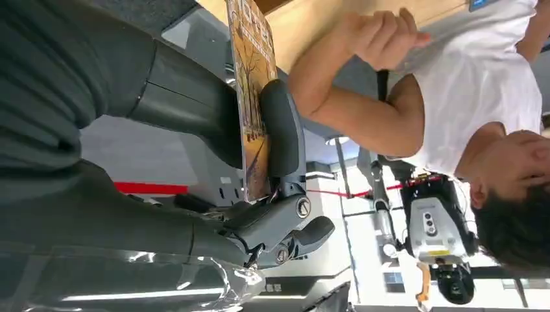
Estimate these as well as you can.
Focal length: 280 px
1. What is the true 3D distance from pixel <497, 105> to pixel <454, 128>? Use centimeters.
9.7
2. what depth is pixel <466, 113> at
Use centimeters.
61.2
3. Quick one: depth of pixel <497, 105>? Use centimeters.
60.2
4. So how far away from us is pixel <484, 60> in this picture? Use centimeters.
61.8
